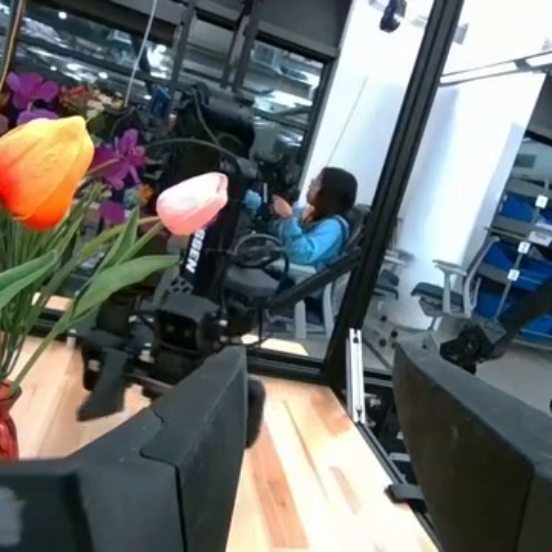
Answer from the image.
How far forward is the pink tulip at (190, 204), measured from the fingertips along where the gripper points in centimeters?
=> 21.1 centimeters.
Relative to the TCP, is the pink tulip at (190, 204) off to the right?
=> no
